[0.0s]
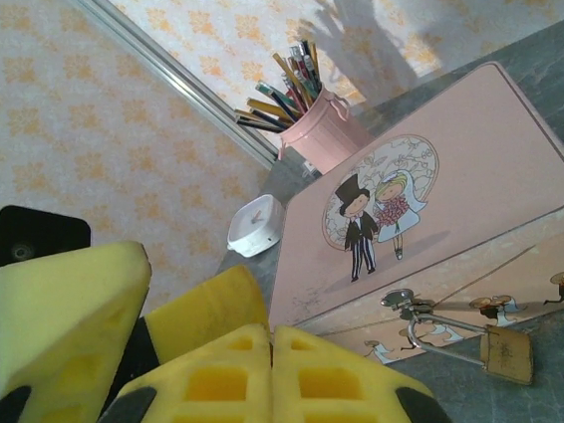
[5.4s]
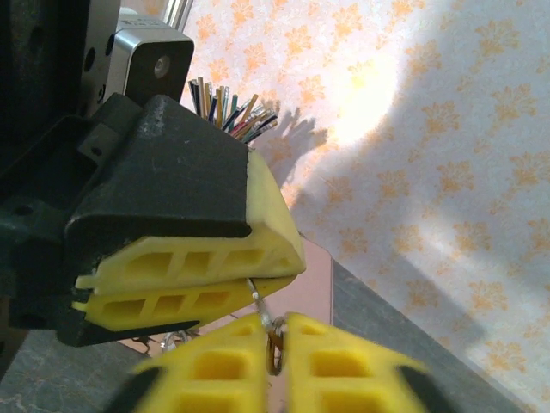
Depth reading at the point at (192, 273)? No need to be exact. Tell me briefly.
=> Its depth is about 9 centimeters.
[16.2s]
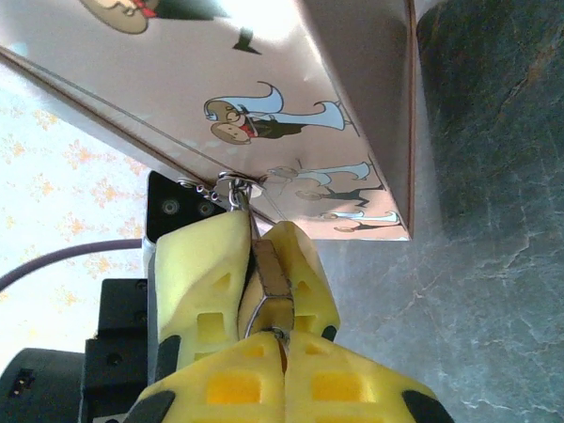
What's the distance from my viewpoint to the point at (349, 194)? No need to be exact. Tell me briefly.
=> The camera is 14 centimeters from the point at (349, 194).
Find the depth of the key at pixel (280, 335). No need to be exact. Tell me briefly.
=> Estimated at 9 centimeters.
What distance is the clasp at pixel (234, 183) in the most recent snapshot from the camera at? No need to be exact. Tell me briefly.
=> It's 14 centimeters away.
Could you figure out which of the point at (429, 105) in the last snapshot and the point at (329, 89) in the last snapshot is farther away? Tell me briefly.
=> The point at (429, 105) in the last snapshot is the farther one.
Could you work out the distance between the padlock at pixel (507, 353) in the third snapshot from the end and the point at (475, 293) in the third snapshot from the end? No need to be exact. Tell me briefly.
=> It's about 4 centimeters.
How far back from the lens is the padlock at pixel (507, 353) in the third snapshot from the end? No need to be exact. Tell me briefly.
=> The depth is 25 centimeters.
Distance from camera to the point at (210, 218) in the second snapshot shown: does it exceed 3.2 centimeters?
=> yes
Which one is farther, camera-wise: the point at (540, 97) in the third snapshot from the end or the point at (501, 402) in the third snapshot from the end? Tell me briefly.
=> The point at (540, 97) in the third snapshot from the end is farther.
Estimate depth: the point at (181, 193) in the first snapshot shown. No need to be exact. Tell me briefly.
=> 78 centimeters, roughly.
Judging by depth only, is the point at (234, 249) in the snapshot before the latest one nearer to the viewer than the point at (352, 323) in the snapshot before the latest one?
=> yes
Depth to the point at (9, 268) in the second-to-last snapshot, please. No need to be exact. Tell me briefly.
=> It's roughly 6 centimeters from the lens.
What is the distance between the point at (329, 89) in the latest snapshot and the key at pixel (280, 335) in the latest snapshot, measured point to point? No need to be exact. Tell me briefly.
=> I get 6 centimeters.
